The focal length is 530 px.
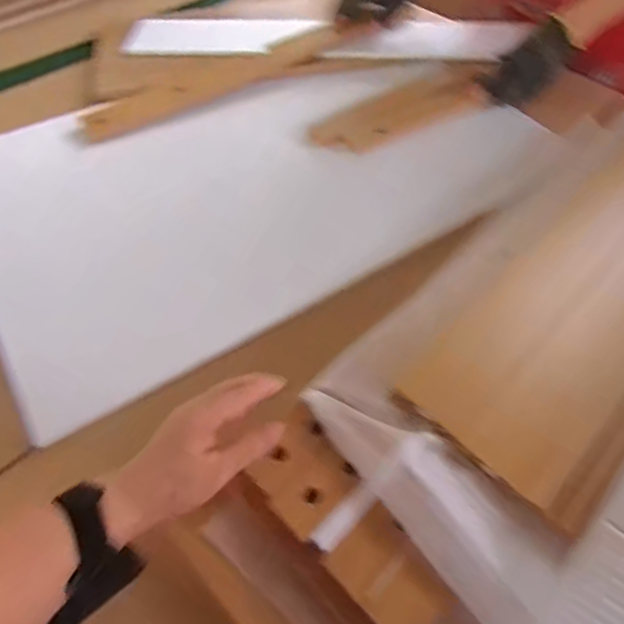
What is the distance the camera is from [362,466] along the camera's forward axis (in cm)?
50.2

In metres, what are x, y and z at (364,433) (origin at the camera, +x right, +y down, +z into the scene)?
(0.049, 0.113, 0.519)

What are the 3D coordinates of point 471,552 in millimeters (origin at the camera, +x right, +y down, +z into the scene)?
(134, 202, 474)

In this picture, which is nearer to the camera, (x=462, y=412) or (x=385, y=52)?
(x=462, y=412)

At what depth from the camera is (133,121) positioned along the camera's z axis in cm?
92.6

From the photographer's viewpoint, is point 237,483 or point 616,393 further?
point 616,393

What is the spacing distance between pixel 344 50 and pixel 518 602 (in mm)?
946

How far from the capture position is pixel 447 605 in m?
0.46

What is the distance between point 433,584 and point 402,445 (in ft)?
0.37

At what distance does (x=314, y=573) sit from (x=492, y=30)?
3.316 ft

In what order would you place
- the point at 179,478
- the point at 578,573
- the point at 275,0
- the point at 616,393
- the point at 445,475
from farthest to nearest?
the point at 275,0 > the point at 616,393 > the point at 445,475 > the point at 578,573 > the point at 179,478

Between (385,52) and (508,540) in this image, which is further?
(385,52)

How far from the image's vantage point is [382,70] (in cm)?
100.8

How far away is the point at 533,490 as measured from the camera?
489 mm

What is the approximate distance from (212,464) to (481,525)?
0.24 metres

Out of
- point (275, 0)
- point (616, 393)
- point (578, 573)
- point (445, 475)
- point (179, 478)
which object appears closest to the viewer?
point (179, 478)

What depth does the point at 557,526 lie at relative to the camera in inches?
18.51

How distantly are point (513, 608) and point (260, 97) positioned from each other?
2.837 ft

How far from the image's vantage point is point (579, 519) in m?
0.47

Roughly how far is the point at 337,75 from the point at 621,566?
2.904 ft

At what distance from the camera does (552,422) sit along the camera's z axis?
1.715ft

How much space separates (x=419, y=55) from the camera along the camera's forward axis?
1.01 meters

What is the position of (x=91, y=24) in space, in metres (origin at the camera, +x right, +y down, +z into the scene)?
(-0.576, -0.750, 1.324)
